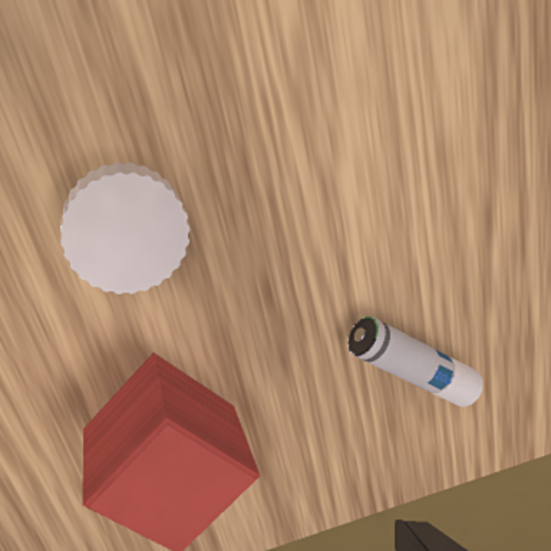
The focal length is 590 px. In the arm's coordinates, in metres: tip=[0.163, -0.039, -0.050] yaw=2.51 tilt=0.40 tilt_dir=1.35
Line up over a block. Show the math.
Block: at (165, 457)
Going straight down, the gripper lands at: (182, 493)
Offset right in the image: about -0.005 m
Offset up in the image: about 0.014 m
Image right, in the arm's axes = (cos(yaw), sin(yaw)) = (cos(2.51), sin(2.51)) = (-0.807, 0.590)
Image up, in the arm's axes = (-sin(yaw), cos(yaw)) = (-0.590, -0.807)
Move = offset right * image right + offset up * image up = -0.005 * (-0.807, 0.590) + 0.014 * (-0.590, -0.807) = (-0.004, -0.014) m
Target = tip + move = (0.163, -0.039) + (-0.004, -0.014) = (0.159, -0.053) m
Distance to move = sqrt((-0.004)^2 + (-0.014)^2) = 0.015 m
Lined up to begin with (within 0.02 m)? 0.015 < 0.02, so yes
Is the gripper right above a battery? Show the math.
Battery: at (413, 362)
Going straight down, the gripper lands at: (182, 493)
Offset right in the image: about 0.080 m
Offset up in the image: about 0.023 m
Image right, in the arm's axes = (cos(yaw), sin(yaw)) = (cos(2.51), sin(2.51)) = (-0.807, 0.590)
Image up, in the arm's axes = (-sin(yaw), cos(yaw)) = (-0.590, -0.807)
Move = offset right * image right + offset up * image up = 0.080 * (-0.807, 0.590) + 0.023 * (-0.590, -0.807) = (-0.078, 0.029) m
Target = tip + move = (0.163, -0.039) + (-0.078, 0.029) = (0.085, -0.010) m
Distance to move = sqrt((-0.078)^2 + 0.029^2) = 0.083 m
Lined up (within 0.02 m)? 0.083 >= 0.02, so no
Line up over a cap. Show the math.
Cap: at (124, 228)
Going straight down, the gripper lands at: (182, 493)
Offset right in the image: about -0.012 m
Offset up in the image: about 0.073 m
Image right, in the arm's axes = (cos(yaw), sin(yaw)) = (cos(2.51), sin(2.51)) = (-0.807, 0.590)
Image up, in the arm's axes = (-sin(yaw), cos(yaw)) = (-0.590, -0.807)
Move = offset right * image right + offset up * image up = -0.012 * (-0.807, 0.590) + 0.073 * (-0.590, -0.807) = (-0.033, -0.066) m
Target = tip + move = (0.163, -0.039) + (-0.033, -0.066) = (0.130, -0.105) m
Distance to move = sqrt((-0.033)^2 + (-0.066)^2) = 0.074 m
Lined up to begin with (within 0.02 m)? 0.074 >= 0.02, so no
